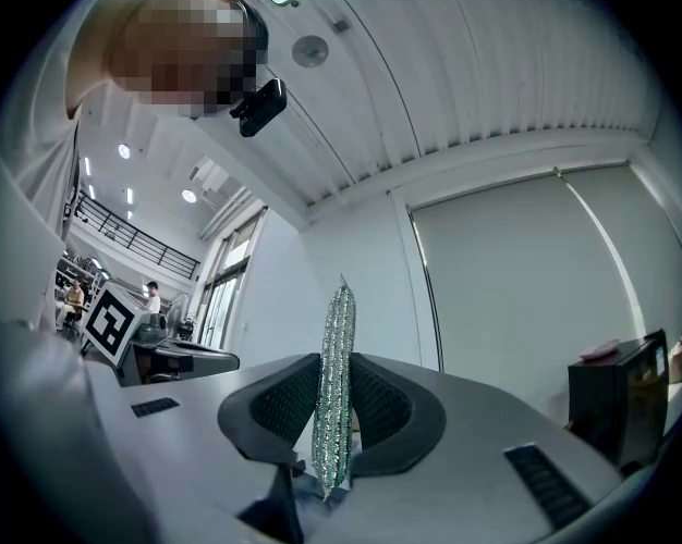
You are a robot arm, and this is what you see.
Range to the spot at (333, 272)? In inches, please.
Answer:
roughly 57.1 in
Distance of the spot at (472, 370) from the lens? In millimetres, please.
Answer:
roughly 791 mm
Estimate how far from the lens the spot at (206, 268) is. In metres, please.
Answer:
roughly 4.378 m
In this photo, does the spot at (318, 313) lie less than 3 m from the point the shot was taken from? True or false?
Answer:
true
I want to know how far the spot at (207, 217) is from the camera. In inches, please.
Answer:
roughly 191.4 in
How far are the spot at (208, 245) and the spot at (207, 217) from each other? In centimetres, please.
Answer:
roughly 104.4 cm
